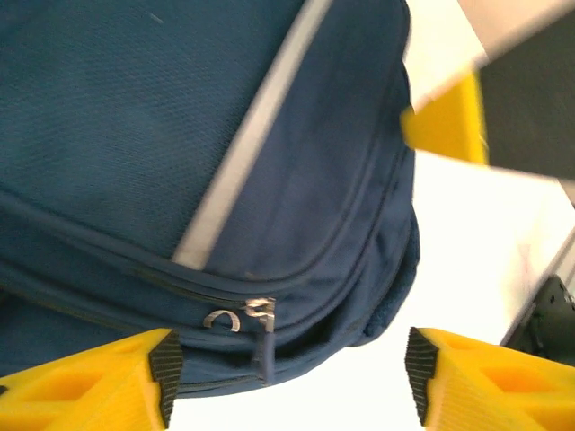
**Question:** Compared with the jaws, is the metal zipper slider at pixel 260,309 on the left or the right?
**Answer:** left

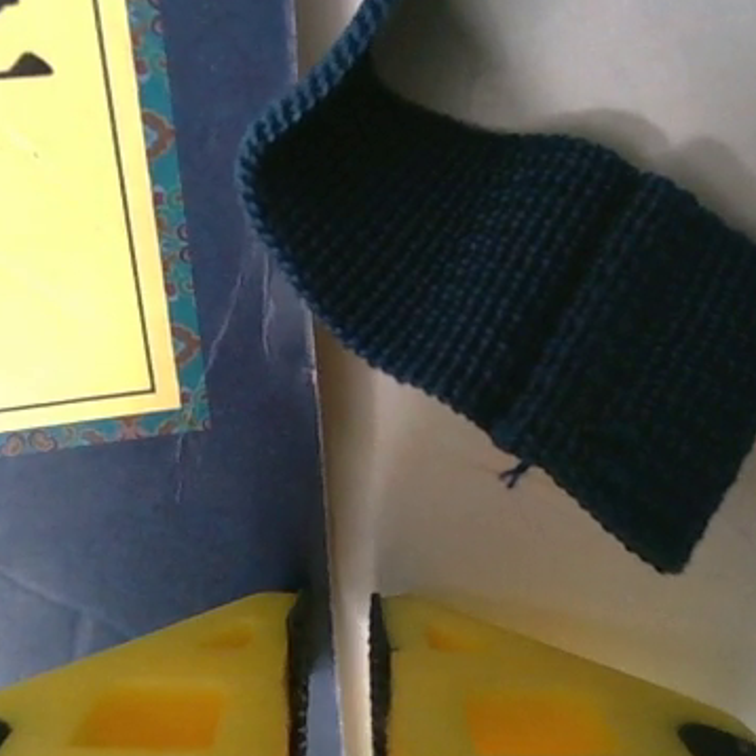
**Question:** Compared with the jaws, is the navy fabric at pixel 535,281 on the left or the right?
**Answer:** right

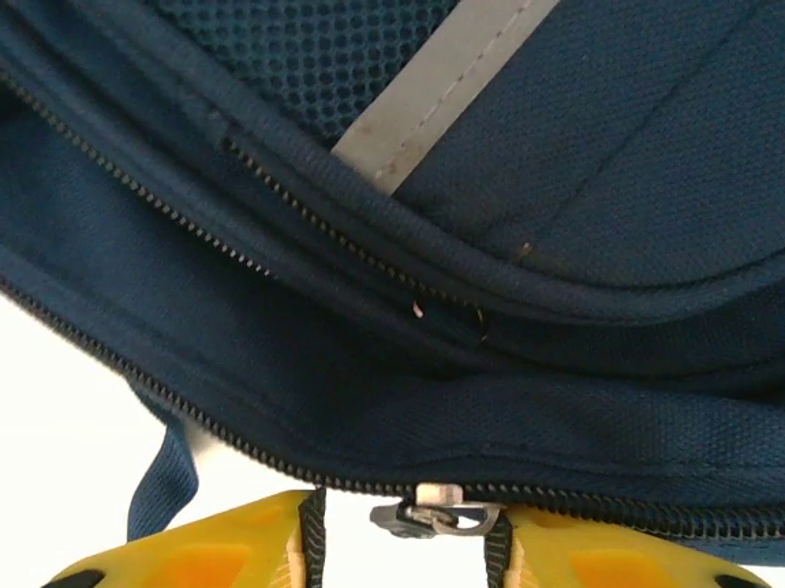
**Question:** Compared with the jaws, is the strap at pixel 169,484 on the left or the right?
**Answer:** left

